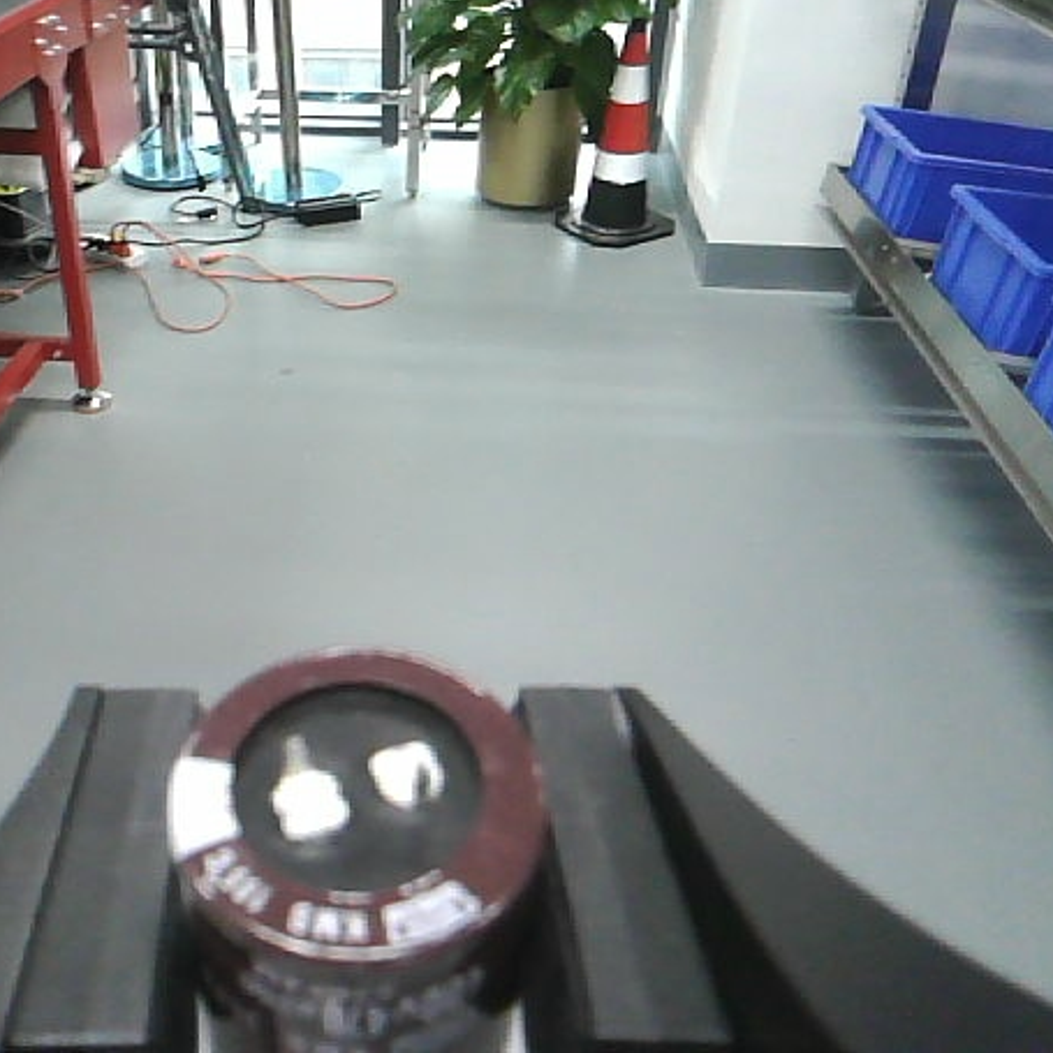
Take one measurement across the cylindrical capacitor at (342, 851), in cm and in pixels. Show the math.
True span ≈ 2.9 cm
Endpoints: (172, 851), (542, 851)
Apparent span = 542 - 172 = 370 px
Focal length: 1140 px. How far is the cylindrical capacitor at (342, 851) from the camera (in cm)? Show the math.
Distance = focal length · true span / apparent span = 1140 · 2.9 / 370 = 8.9 cm
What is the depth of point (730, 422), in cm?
221.2
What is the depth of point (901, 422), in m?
2.202
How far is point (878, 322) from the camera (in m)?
2.557
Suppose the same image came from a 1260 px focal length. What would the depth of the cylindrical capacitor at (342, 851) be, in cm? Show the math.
Distance = focal length · true span / apparent span = 1260 · 2.9 / 370 = 9.9 cm
